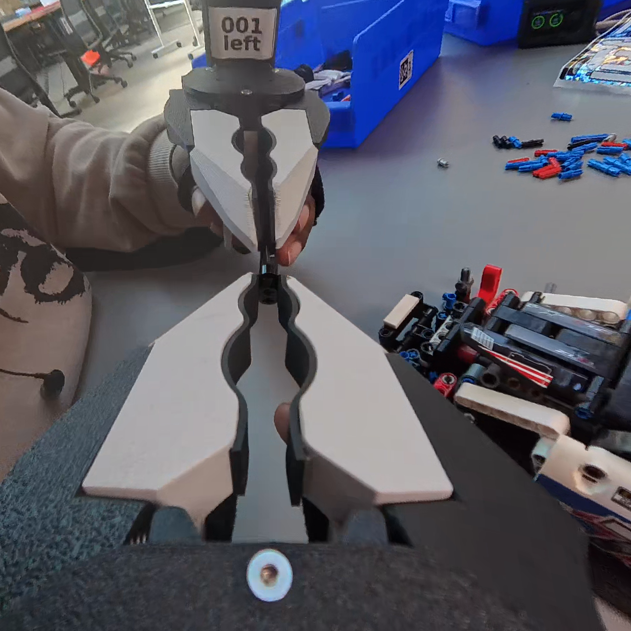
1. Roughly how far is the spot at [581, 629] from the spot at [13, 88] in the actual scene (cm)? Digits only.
387.6
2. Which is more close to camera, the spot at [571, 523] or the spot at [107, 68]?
spot at [571, 523]
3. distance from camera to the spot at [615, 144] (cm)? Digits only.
32.1
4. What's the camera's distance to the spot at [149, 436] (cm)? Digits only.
7.0
